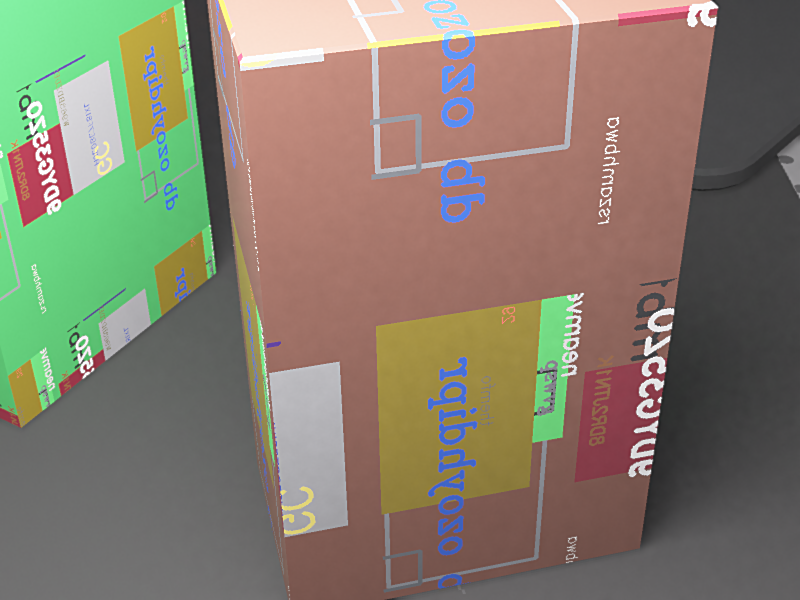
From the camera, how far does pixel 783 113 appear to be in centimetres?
52.6

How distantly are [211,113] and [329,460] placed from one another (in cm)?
29.1

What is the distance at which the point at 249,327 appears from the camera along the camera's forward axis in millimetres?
317

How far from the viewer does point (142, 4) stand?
0.377 metres

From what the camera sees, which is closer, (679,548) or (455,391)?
(455,391)

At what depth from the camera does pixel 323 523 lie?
1.015 feet

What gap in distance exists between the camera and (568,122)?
259 mm

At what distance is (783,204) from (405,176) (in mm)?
274

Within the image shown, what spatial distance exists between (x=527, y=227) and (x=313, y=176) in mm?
50

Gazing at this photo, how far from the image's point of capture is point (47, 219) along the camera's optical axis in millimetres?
370

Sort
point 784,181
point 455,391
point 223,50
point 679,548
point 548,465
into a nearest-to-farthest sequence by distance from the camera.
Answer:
point 223,50 → point 455,391 → point 548,465 → point 679,548 → point 784,181

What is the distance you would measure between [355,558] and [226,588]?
0.040m

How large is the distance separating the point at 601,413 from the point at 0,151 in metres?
0.177

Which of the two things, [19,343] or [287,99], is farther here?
[19,343]

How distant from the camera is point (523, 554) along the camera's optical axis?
334 mm

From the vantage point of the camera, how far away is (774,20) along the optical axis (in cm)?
60.2

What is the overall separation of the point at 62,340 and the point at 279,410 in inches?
5.22

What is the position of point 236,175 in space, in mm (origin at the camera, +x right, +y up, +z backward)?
(-37, 28, -283)

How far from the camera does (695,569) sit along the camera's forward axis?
1.113ft

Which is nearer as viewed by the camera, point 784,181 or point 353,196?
point 353,196

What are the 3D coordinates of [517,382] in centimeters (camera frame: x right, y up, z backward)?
(2.8, -1.9, -29.8)

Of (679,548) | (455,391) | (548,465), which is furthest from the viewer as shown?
(679,548)

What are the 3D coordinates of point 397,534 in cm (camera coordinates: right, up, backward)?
(-0.1, -5.9, -31.8)
